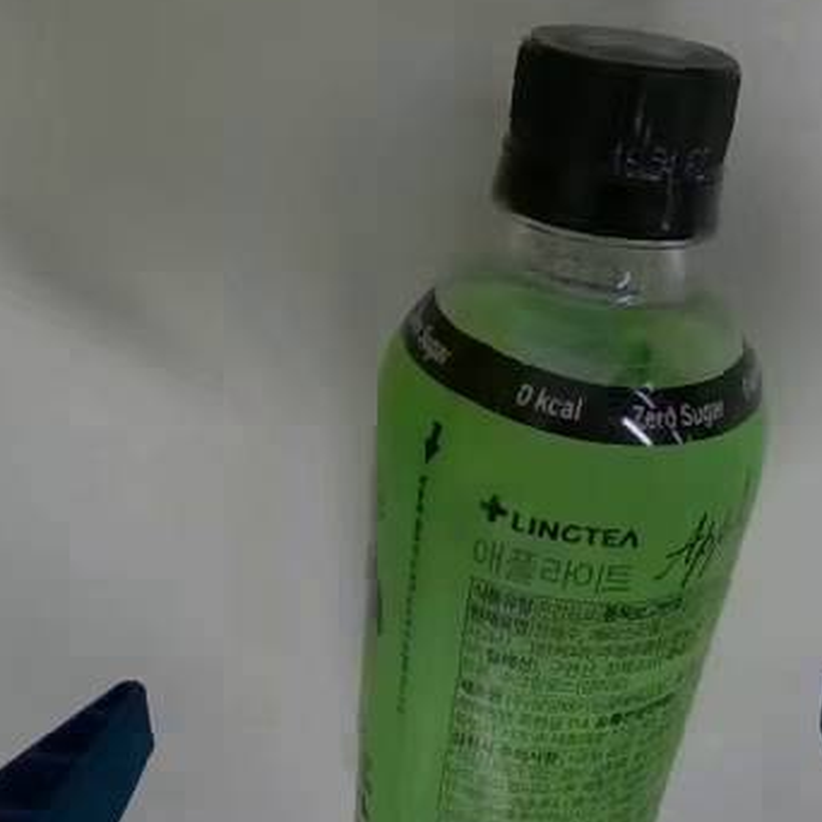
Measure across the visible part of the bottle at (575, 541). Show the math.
Real span ~ 5.5 cm
Edge pixels: (375, 529), (740, 551)
Span in pixels = sqrt((740 - 375)**2 + (551 - 529)**2) = 366 px
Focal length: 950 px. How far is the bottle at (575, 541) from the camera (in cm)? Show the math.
Distance from the camera = focal length * real span / span in pixels = 950 * 5.5 / 366 = 14.3 cm
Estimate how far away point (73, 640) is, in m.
0.259
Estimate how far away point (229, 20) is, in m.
0.165
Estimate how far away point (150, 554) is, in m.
0.235
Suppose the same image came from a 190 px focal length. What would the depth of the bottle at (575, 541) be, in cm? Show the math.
Distance from the camera = focal length * real span / span in pixels = 190 * 5.5 / 366 = 2.9 cm
